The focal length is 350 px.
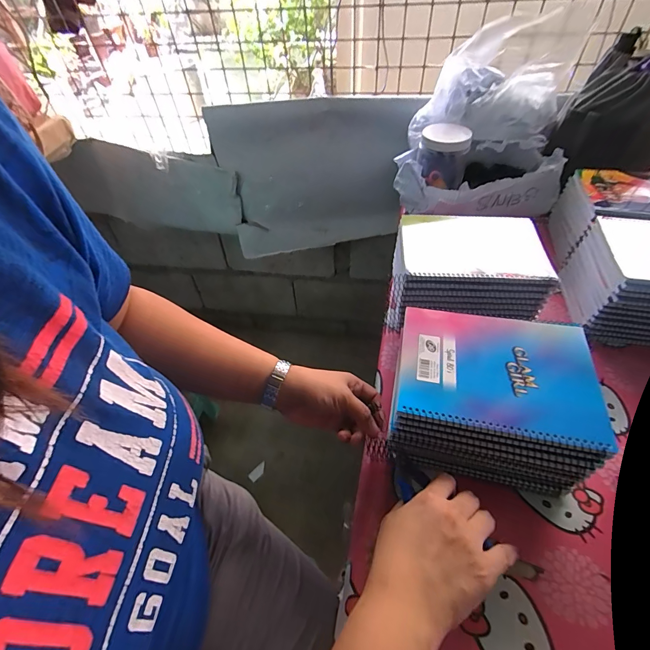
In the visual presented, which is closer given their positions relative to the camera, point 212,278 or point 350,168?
point 350,168

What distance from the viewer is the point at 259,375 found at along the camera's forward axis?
389 millimetres

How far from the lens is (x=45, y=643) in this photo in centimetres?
14.9

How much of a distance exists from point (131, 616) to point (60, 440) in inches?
3.99

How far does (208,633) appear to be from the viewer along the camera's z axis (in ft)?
1.122

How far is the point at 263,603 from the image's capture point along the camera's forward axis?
0.357 m

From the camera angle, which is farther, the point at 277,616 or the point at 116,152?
the point at 116,152

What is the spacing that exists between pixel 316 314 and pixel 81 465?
47.56 inches

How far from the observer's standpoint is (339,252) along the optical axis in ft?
3.830

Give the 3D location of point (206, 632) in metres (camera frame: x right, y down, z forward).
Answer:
(-0.116, 0.303, 0.343)

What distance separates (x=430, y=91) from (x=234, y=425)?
1.157 metres

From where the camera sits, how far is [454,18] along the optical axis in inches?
29.67

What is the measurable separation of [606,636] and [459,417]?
0.229 metres

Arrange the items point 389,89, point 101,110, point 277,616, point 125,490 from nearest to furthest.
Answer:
point 125,490 → point 277,616 → point 389,89 → point 101,110

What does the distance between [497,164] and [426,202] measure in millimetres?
192

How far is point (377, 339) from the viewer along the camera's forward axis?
134.0cm

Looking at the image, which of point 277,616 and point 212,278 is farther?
point 212,278

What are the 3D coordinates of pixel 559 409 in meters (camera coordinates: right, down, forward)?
(0.230, 0.083, 0.342)

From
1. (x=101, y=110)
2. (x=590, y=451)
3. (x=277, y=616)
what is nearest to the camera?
(x=590, y=451)

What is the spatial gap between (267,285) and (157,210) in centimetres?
43.8

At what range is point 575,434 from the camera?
324 millimetres

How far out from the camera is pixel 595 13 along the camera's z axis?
2.309 ft

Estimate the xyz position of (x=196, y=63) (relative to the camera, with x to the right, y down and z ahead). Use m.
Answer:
(-0.327, -0.669, 0.889)
